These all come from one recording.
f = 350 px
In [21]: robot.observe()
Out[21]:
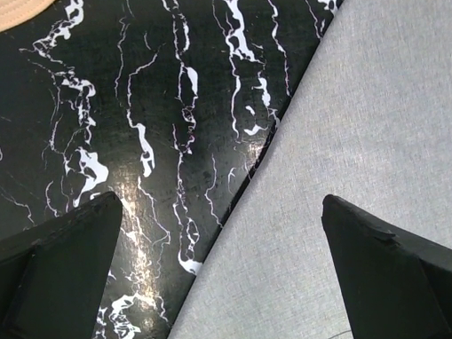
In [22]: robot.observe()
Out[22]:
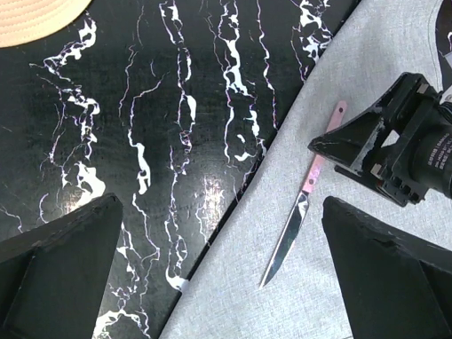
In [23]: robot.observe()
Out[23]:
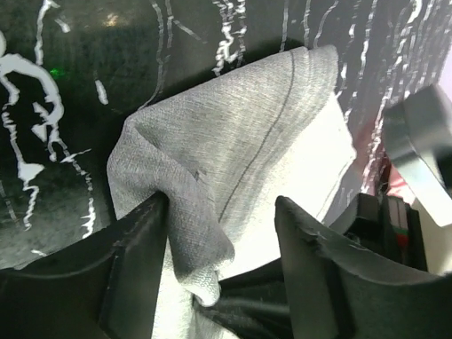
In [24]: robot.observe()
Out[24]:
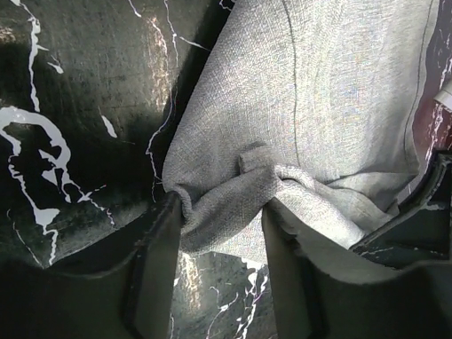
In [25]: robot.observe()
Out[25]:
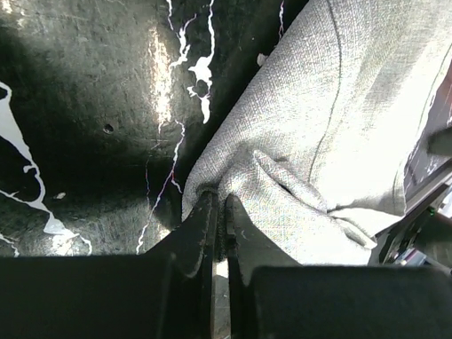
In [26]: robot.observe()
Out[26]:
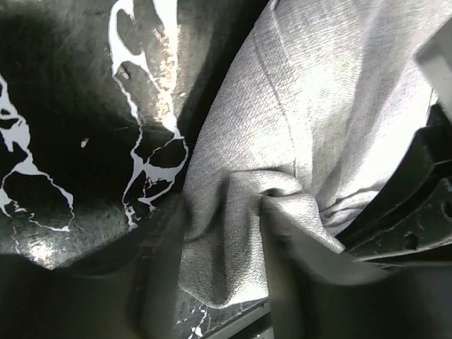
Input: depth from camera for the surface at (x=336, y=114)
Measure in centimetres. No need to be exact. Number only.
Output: 17
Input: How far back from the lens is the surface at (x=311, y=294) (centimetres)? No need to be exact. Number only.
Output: 7
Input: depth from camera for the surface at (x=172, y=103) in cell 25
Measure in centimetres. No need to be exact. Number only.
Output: 12
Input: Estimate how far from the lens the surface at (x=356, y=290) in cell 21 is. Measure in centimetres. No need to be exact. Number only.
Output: 12
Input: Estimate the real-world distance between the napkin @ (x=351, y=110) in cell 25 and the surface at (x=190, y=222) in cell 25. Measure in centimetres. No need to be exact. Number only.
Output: 15
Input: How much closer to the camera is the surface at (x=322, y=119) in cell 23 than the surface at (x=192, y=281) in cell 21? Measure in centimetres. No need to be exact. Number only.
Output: 8
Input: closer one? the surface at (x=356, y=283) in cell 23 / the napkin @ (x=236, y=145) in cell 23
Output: surface at (x=356, y=283) in cell 23
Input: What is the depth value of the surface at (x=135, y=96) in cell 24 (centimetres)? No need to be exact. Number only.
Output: 13
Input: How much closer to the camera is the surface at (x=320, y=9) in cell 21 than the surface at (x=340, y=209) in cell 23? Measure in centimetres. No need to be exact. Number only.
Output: 9
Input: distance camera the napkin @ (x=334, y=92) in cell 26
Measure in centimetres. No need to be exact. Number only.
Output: 15
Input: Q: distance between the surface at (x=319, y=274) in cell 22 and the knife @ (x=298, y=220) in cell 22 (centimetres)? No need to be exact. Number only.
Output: 7
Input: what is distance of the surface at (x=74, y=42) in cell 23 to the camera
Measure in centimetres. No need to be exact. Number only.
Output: 12
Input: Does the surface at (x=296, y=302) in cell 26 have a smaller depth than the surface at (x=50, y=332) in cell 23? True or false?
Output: false
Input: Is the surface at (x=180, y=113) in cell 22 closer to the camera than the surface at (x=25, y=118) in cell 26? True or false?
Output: false
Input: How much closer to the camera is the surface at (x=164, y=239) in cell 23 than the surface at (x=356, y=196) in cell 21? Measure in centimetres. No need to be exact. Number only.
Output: 23
